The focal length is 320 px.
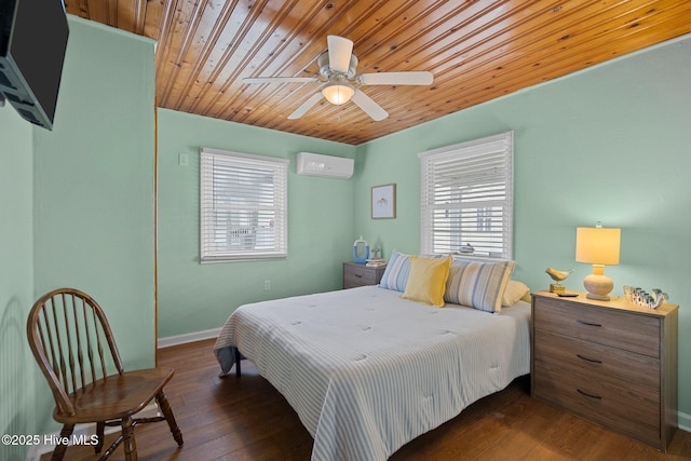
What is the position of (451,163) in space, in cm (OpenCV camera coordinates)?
(117, -74, 349)

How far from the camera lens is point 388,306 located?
264 cm

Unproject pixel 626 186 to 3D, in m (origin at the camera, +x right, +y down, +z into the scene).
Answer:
(2.02, -0.32, 2.28)

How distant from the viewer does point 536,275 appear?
281cm

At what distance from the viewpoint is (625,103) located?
7.49ft

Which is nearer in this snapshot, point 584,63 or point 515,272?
point 584,63

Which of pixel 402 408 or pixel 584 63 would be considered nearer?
pixel 402 408

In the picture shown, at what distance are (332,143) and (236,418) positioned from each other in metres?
3.51

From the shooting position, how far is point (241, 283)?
3.81 meters

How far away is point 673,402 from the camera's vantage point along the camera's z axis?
6.41 feet

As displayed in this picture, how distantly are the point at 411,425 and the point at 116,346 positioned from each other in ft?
5.78

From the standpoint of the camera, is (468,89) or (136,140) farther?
(468,89)

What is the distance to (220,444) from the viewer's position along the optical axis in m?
1.84

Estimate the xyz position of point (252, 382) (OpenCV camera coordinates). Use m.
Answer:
(-0.76, 1.24, 2.59)

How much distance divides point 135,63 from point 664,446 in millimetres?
3914

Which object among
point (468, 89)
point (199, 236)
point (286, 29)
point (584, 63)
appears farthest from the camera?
point (199, 236)

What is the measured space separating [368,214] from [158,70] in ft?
9.53

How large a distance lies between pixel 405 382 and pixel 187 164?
3.13 meters

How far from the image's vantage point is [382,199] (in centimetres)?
430

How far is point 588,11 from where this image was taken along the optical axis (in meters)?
1.77

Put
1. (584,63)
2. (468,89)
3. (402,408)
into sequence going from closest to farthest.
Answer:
1. (402,408)
2. (584,63)
3. (468,89)

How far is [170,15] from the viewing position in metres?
1.86

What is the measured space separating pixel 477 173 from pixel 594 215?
1088mm
